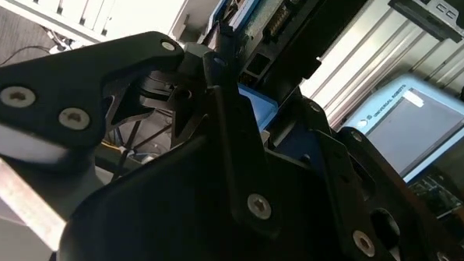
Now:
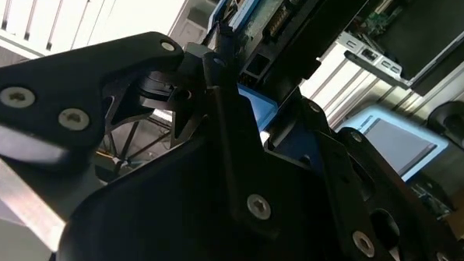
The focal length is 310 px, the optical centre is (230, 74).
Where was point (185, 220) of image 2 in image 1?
on the gripper
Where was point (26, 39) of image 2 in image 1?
[36, 1]
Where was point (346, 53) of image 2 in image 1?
[393, 0]
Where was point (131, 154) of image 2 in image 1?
[136, 144]
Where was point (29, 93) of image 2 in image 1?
on the gripper
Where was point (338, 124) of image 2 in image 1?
[364, 97]
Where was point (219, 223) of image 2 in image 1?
on the gripper
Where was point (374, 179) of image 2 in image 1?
on the gripper
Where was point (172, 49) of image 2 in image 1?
on the gripper
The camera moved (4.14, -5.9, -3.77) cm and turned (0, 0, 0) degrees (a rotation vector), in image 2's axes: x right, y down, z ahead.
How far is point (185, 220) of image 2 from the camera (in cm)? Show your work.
Match in image 1: it moves with the camera, so can't triangulate
Depth by eye ≈ 6.2 cm
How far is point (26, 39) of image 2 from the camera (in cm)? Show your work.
Match in image 1: (36, 1)
Lens distortion: small
With the camera's turn undone = (36, 1) rotated by (0, 0, 0) degrees = (36, 1)
Parallax in y = 1 - 39 = -38 px
Pixels from centre = 1 - 74 = -73 px
Depth = (focal length × move down - pixels from centre × move ahead) / parallax = (310 × (-5.9) - (-73) × (-3.77)) / (-38) = (-1829 - 275.21) / (-38) = -2104.21 / (-38) = 55.4 cm
